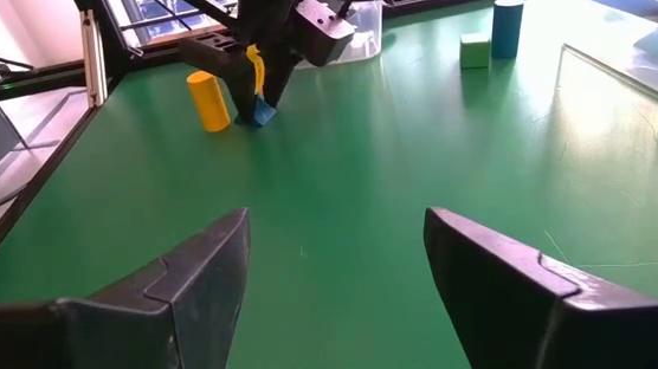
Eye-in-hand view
- Would pushing the yellow block at (201, 89) toward the small green block at (476, 41) send it rightward in this image?
- Yes
- If someone pokes the left side of the small green block at (476, 41) from the camera's perspective, does it slide closer or farther with respect to the yellow block at (201, 89)?
- Farther
- Measuring the gap starting at the blue cylinder at (509, 6) and ending at the gripper, which direction would the ruler point, from the camera's view, right or left?
- Left
